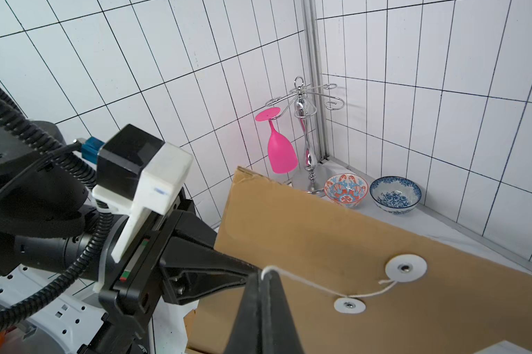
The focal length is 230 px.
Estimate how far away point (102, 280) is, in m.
0.17
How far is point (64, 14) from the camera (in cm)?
47.1
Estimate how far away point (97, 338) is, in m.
0.39
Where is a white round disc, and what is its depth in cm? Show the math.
Location: (349, 305)
Endpoints: (334, 304), (365, 306)
Span in the image = √((365 - 334)² + (306 - 304)²) = 31 px
Real span ≈ 2.4 cm
Distance = focal length × real span / span in the image = 230 × 2.4 / 31 = 17.8 cm
